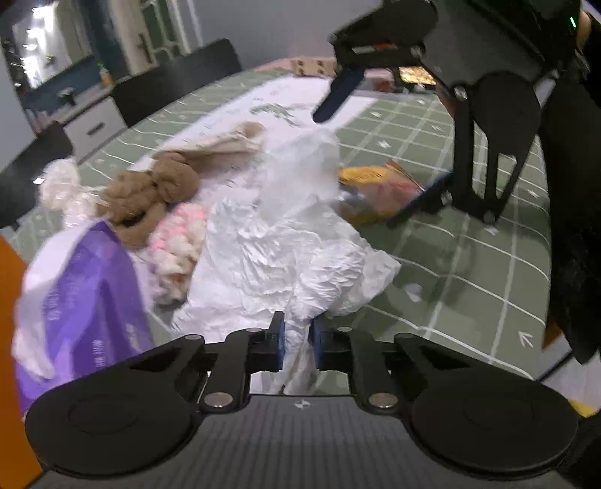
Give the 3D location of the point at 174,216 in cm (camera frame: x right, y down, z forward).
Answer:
(-10.9, -3.0, 22.0)

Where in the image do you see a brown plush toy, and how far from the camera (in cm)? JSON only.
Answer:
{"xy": [154, 192], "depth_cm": 27.0}

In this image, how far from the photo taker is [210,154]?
312mm

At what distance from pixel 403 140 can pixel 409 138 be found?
0.01 m

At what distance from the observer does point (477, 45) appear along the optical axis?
0.339 ft

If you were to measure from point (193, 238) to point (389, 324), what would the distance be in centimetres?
14.5

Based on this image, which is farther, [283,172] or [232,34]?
[232,34]

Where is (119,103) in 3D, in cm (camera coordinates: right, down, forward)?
(-49.0, -39.5, 55.5)

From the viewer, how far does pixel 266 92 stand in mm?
522

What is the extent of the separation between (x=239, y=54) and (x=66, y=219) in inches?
39.72

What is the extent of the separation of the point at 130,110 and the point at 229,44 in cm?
37.9

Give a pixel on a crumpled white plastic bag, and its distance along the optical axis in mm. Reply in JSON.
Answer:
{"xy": [286, 241], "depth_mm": 156}

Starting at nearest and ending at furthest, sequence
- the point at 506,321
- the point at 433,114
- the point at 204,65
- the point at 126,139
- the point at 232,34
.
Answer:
the point at 506,321 → the point at 433,114 → the point at 126,139 → the point at 204,65 → the point at 232,34

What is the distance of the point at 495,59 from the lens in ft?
0.33

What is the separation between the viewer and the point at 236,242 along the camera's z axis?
0.530 feet

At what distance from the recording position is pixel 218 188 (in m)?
0.30

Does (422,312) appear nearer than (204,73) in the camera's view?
Yes

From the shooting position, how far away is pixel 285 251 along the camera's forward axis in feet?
0.50

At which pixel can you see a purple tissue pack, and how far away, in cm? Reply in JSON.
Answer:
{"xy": [86, 301], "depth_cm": 12.4}

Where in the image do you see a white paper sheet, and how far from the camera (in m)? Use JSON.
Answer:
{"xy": [286, 98], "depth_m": 0.481}

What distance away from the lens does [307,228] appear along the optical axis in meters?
0.16
